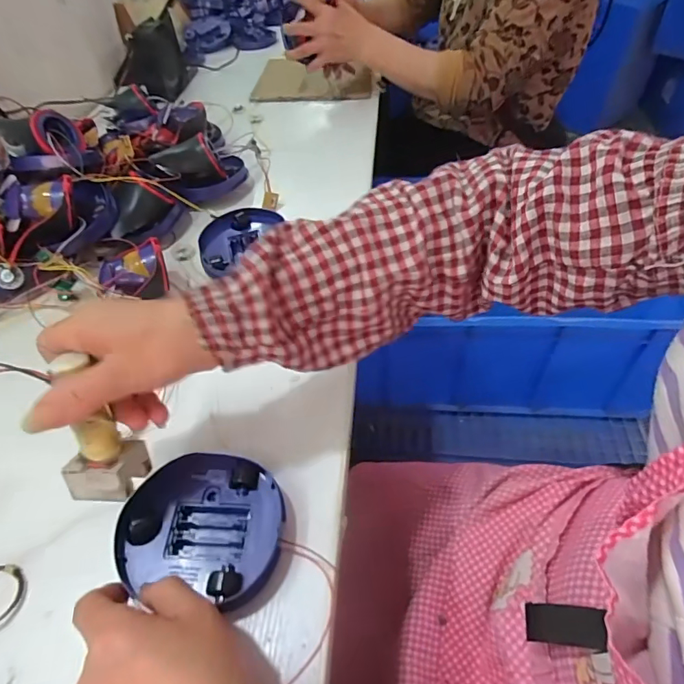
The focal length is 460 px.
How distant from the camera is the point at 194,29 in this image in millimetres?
1054

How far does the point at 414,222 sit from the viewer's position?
30.4cm

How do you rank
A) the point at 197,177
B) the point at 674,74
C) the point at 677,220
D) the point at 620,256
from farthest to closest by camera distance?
the point at 674,74, the point at 197,177, the point at 620,256, the point at 677,220

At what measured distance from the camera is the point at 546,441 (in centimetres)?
76.7

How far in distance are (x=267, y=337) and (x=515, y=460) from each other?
1.967 ft

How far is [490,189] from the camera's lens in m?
0.296

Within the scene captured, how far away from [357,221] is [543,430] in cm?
63.4

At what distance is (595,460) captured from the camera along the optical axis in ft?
2.386

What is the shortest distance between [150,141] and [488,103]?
56.7cm

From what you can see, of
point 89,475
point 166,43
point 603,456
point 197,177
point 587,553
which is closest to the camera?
point 89,475

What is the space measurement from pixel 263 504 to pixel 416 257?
8.06 inches

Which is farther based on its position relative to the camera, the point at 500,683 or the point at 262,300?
the point at 500,683

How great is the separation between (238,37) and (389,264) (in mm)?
1055

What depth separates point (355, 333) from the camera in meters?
0.332

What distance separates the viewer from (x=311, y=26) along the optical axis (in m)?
0.743

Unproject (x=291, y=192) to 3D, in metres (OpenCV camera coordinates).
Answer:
(-0.090, -0.268, 0.831)

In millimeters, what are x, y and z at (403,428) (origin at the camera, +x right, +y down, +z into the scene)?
(106, 149, 802)

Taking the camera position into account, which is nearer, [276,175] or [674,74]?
[276,175]

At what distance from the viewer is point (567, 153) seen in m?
0.274

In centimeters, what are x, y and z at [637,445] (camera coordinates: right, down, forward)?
(47.2, 16.5, 74.3)

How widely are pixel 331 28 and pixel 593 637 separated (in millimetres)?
843

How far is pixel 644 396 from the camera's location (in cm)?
75.6

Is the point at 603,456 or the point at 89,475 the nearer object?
the point at 89,475
